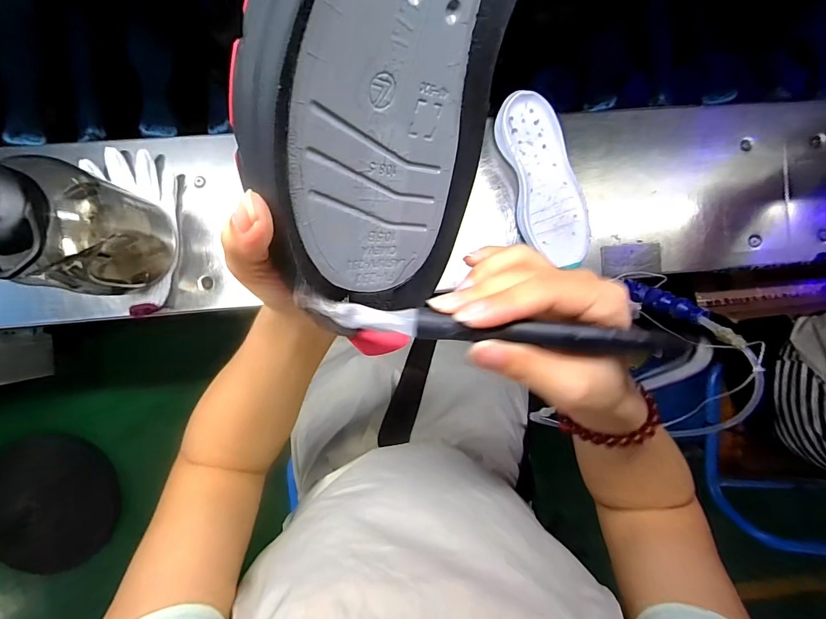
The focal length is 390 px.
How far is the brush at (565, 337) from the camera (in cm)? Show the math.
Edge pixels: (297, 305), (684, 350)
True size across the view: about 17.7 cm
Size in the image = sqrt((684 - 297)^2 + (350 - 305)^2) = 390 px
Depth = focal length * true size / size in the image = 390 * 17.7 / 390 = 17.7 cm
